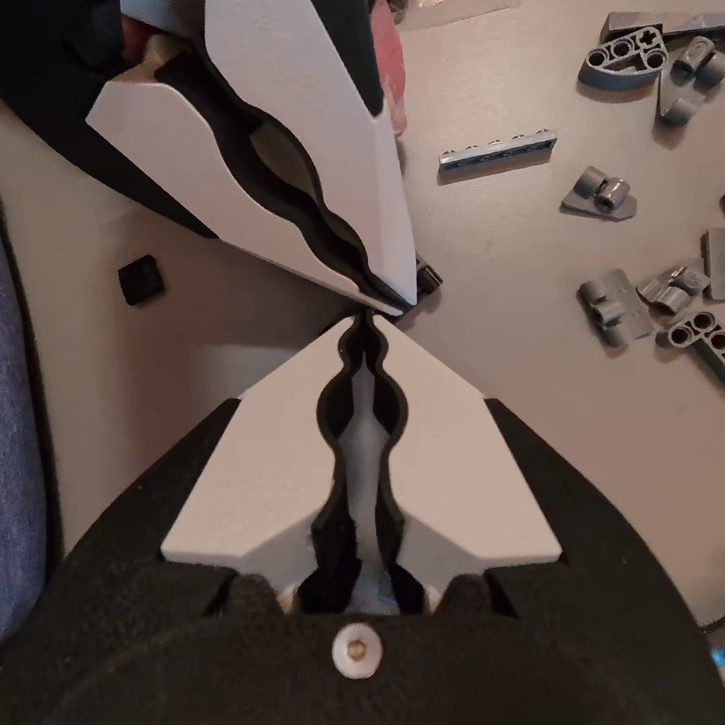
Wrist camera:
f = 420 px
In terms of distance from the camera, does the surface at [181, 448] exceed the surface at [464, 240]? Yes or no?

no

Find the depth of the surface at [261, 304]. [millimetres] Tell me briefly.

170mm.

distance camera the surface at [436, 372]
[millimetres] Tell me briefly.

The surface at [436, 372] sits about 103mm away.

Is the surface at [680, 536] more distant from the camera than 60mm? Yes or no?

yes

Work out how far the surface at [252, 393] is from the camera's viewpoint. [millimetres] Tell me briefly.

Estimated at 96mm.

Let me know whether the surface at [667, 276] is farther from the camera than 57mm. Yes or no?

yes

